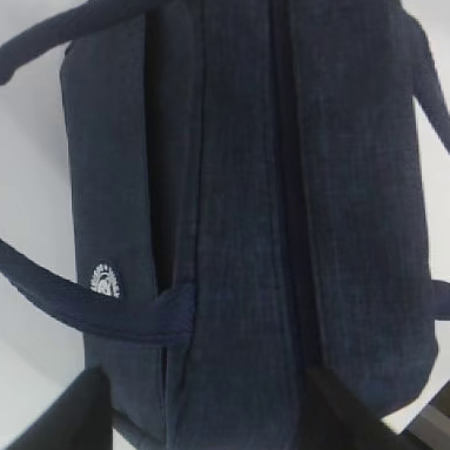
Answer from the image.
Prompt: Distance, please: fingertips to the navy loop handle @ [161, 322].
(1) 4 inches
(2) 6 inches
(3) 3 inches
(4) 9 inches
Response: 3

